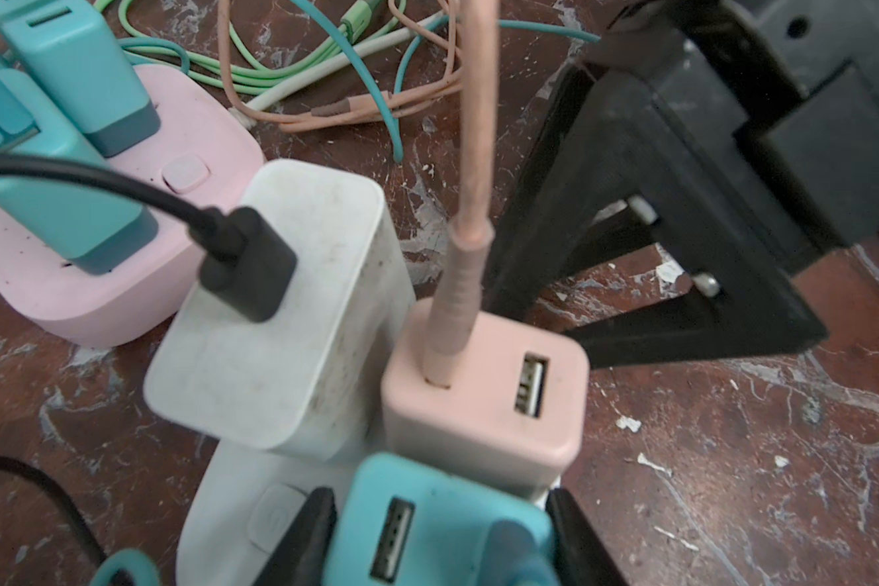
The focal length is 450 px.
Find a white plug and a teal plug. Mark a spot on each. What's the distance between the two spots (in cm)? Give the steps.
White plug: pixel (274, 385), depth: about 7.9 cm
Teal plug: pixel (437, 564), depth: about 7.9 cm
Gap across the image: about 4.2 cm
Depth gap = 7.9 - 7.9 = 0.0 cm
Distance = sqrt(gap across the image^2 + depth gap^2) = sqrt(4.2^2 + 0.0^2) = 4.2 cm
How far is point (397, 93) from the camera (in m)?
0.234
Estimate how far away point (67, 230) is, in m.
0.130
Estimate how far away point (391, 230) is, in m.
0.103
